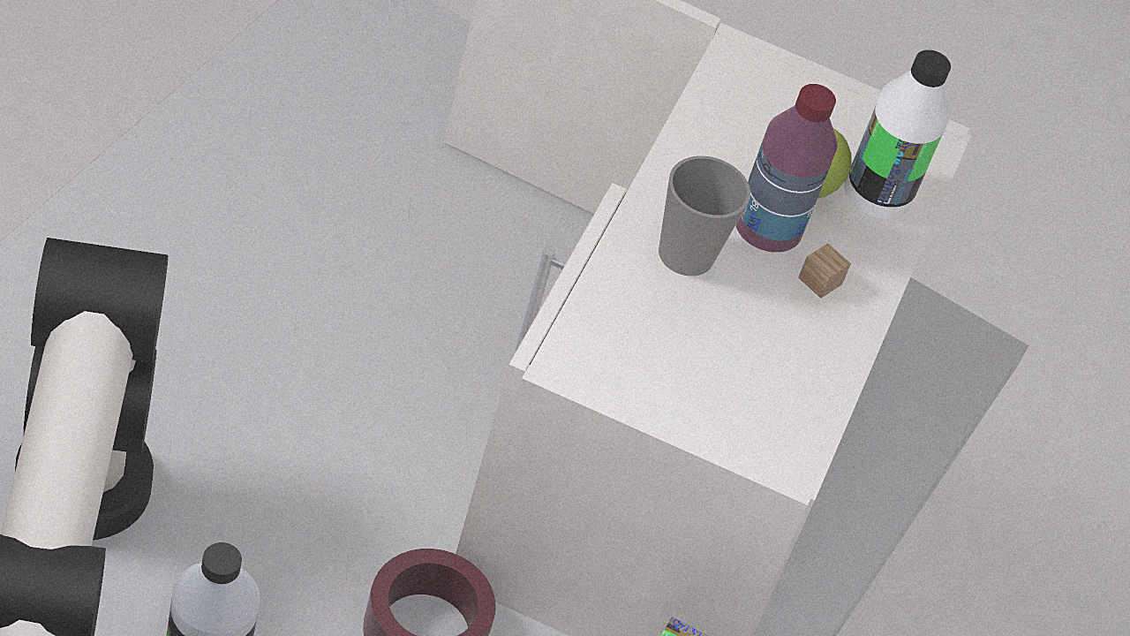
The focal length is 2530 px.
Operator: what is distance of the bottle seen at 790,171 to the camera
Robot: 2.04 m.
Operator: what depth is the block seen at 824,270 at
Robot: 2.07 m.
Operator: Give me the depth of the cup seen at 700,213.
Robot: 2.00 m.
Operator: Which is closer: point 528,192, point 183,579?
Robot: Point 183,579.
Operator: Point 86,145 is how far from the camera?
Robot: 3.46 m.
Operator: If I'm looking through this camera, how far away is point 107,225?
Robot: 2.37 m.
